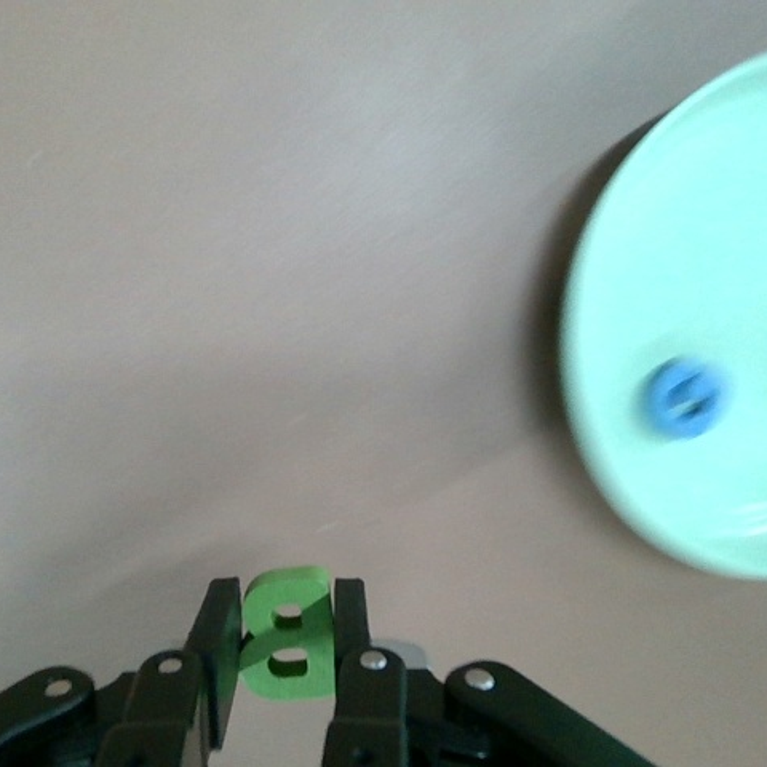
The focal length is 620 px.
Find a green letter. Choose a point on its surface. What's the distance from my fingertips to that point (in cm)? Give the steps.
Where the fingertips would meet: pixel (285, 611), depth ≈ 16.4 cm
Green letter: pixel (285, 635), depth ≈ 14.8 cm
Forward = object depth - fingertip depth = 14.8 - 16.4 = -1.6 cm
Right of the fingertips ≈ 0.1 cm
Down from the fingertips ≈ 0.0 cm
Distance = sqrt(forward^2 + right^2 + down^2) = sqrt((-1.6)^2 + 0.1^2 + 0.0^2) = 1.6 cm
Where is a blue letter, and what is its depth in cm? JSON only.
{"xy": [684, 398], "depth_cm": 24.8}
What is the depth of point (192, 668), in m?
0.116
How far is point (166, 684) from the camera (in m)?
0.110
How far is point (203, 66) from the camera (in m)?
0.219
